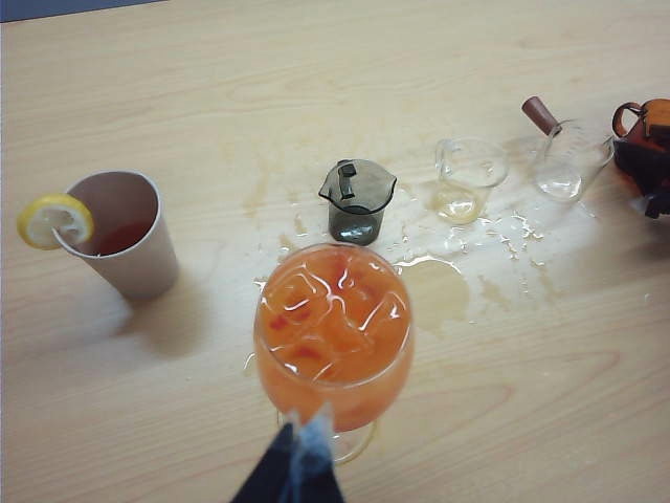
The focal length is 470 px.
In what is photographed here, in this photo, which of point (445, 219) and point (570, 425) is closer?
point (570, 425)

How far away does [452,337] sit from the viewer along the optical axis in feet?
1.323

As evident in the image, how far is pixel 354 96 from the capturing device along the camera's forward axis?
54.5 centimetres

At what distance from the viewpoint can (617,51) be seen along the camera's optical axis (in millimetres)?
607

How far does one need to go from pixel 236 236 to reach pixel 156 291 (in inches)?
3.37

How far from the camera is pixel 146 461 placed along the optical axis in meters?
0.345

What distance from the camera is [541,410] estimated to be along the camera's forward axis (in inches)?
14.83

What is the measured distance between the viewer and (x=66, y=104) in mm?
517

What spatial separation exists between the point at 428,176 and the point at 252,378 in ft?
0.870

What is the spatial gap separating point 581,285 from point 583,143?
0.182 metres

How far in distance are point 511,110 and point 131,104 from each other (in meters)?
0.424

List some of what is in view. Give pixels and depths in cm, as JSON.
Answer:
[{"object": "goblet", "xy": [333, 326], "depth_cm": 19.6}, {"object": "brown stub", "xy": [539, 114], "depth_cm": 48.3}]

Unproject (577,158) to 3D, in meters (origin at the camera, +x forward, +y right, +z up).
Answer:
(0.513, 0.250, 0.101)

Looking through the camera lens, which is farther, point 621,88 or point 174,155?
point 621,88

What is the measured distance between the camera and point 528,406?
378 millimetres

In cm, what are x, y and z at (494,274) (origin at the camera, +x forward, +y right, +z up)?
(43.6, 13.8, -1.9)

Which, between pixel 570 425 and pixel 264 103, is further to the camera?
pixel 264 103

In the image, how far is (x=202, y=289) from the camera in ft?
1.359
